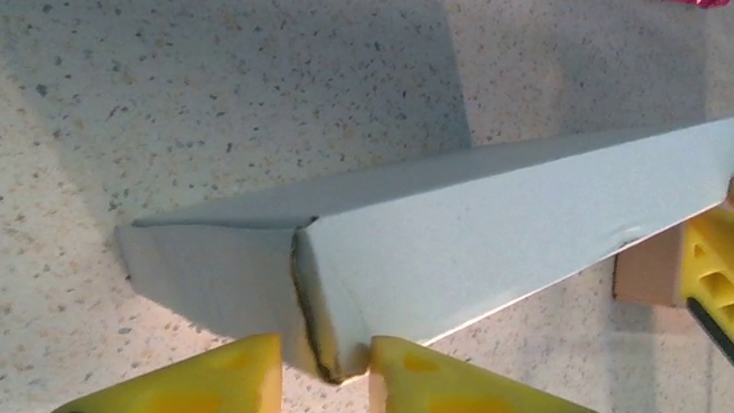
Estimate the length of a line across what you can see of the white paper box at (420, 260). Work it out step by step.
Physical size ≈ 19.3 cm
Endpoints: (179, 312), (724, 196)
Size in pixels = √((724 - 179)² + (312 - 196)²) = 557 px
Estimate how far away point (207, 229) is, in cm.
12.9
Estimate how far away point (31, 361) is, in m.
0.177
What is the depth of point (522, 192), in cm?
12.9
